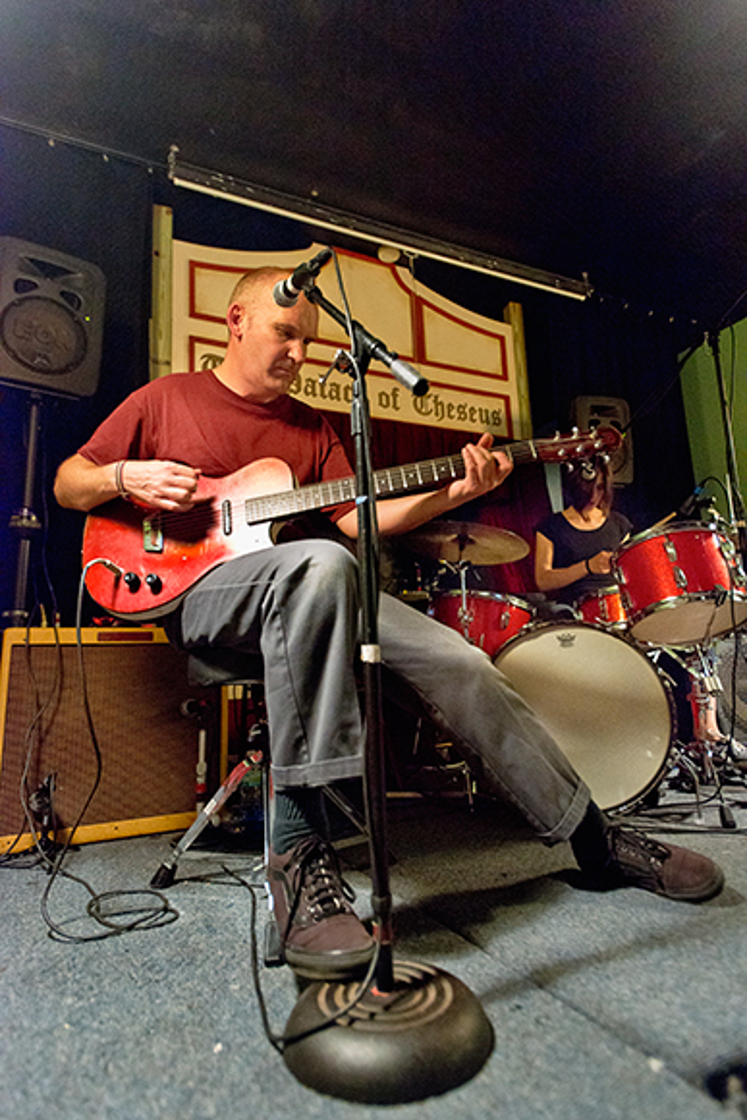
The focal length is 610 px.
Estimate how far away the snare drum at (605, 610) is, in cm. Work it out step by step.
Opposite edges: (577, 610), (625, 610)
Real span across the view ≈ 19.2 cm
Apparent span = 625 − 577 = 48 px
Depth = focal length × real span ÷ apparent span = 610 × 19.2 ÷ 48 = 244.0 cm
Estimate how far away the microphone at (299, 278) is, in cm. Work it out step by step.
Opposite edges: (275, 302), (332, 252)
Real span across the view ≈ 13.5 cm
Apparent span = √((332 − 275)² + (302 − 252)²) = 76 px
Depth = focal length × real span ÷ apparent span = 610 × 13.5 ÷ 76 = 108.4 cm
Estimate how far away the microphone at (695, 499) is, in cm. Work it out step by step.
Opposite edges: (705, 485), (679, 518)
Real span across the view ≈ 17.4 cm
Apparent span = √((705 − 679)² + (518 − 485)²) = 42 px
Depth = focal length × real span ÷ apparent span = 610 × 17.4 ÷ 42 = 252.7 cm
